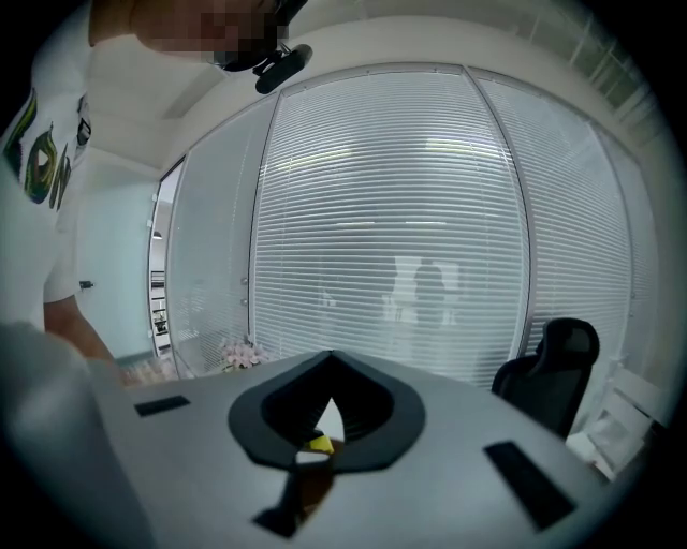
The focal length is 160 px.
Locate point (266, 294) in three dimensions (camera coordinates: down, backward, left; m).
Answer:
(0.096, -0.649, 0.319)

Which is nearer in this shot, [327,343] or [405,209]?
[405,209]

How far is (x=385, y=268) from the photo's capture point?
1.709 feet

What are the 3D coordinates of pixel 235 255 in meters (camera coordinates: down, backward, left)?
(-0.078, -0.707, 0.519)

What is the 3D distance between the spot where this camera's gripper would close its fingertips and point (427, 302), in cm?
47.6

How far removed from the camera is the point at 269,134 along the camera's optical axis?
0.673 metres

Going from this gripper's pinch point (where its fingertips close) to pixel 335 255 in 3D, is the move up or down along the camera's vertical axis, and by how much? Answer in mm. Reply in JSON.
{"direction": "up", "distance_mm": 109}

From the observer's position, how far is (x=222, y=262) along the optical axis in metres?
0.736

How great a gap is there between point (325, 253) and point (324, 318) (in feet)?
0.784

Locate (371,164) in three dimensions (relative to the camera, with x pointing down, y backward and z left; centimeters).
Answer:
(-39.7, -53.1, -11.1)

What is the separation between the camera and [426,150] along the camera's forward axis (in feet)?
1.557

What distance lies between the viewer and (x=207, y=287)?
78.2cm

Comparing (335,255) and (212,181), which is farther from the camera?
(212,181)

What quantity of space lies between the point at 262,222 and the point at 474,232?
0.827m

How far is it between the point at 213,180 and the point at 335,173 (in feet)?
2.843

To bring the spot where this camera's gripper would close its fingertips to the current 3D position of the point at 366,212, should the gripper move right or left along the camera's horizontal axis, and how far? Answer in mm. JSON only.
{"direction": "right", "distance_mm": 92}

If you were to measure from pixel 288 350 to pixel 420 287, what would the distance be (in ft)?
1.855

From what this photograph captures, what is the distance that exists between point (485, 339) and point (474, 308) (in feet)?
0.421

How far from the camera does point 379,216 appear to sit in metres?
0.526

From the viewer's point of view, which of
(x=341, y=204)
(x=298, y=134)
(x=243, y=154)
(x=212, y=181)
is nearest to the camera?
(x=341, y=204)

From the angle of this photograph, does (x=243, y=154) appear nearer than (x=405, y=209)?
No

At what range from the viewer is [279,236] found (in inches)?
24.95

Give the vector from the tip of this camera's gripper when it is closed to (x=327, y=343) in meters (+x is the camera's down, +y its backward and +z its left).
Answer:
(0.217, -0.468, 0.045)

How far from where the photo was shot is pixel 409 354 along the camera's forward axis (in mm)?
498

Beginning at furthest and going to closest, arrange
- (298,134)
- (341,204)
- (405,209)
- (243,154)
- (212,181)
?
1. (212,181)
2. (243,154)
3. (298,134)
4. (341,204)
5. (405,209)

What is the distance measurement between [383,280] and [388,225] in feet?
0.602

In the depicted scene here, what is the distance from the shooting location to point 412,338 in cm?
49.7
